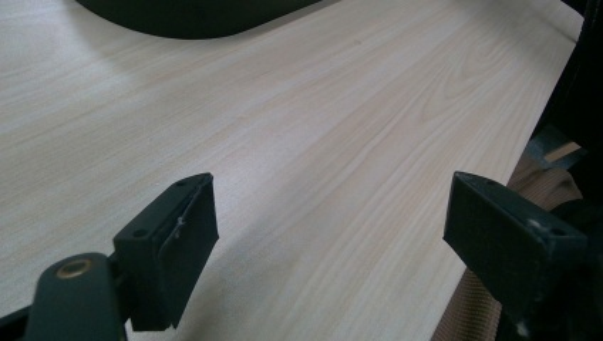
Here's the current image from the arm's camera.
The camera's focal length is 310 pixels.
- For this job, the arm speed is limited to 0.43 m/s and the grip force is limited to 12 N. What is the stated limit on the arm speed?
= The arm speed is limited to 0.43 m/s.
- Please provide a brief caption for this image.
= Open gripper above a pale wood-grained surface
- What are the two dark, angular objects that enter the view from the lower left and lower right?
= The jaws of a gripper
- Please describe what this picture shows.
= The picture shows a pale, wood-grained surface between two dark gripper jaws, with a black curved object at the top and brown textured material at the lower right.
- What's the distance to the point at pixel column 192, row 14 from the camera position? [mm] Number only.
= 182
